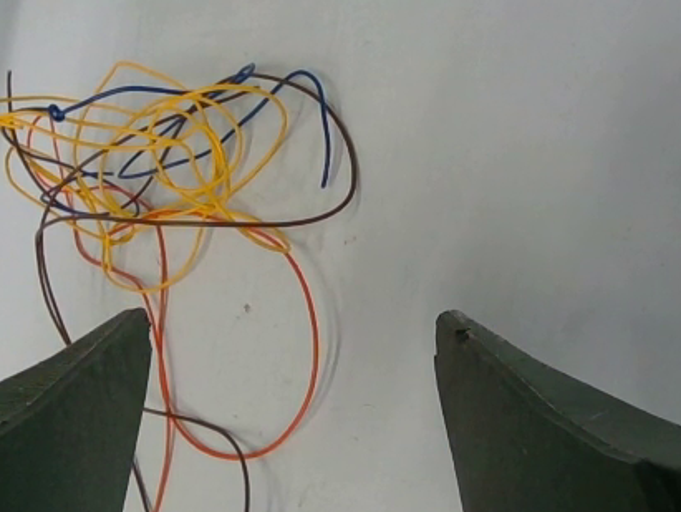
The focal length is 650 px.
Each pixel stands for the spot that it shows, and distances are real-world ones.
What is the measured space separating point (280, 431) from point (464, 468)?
14.5 cm

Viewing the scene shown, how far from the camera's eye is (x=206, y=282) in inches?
11.80

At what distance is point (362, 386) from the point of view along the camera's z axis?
23.9cm

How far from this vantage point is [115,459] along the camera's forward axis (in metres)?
0.12

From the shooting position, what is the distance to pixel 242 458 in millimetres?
270

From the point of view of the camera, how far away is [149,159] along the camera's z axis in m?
0.34

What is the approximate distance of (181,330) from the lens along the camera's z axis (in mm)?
306

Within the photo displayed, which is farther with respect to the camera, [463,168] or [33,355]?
[33,355]

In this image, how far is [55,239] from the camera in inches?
15.48

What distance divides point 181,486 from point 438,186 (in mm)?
179

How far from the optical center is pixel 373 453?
0.23 meters

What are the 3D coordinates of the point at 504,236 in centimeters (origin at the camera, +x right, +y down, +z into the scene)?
(5.3, -0.6, 21.3)

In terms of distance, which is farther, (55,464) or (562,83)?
(562,83)

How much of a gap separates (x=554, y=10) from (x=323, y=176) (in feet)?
0.34

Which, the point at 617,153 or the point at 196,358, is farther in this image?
the point at 196,358

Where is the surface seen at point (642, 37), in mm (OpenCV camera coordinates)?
(88, -64, 194)

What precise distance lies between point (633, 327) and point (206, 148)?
20.5 centimetres

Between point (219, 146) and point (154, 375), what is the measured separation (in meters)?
0.12

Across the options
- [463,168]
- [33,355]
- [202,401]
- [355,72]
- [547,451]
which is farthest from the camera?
[33,355]

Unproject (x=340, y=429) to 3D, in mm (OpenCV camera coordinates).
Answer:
(0, 65, 243)

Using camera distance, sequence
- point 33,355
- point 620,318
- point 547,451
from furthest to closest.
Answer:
point 33,355 > point 620,318 > point 547,451

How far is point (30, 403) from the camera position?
8.7 centimetres
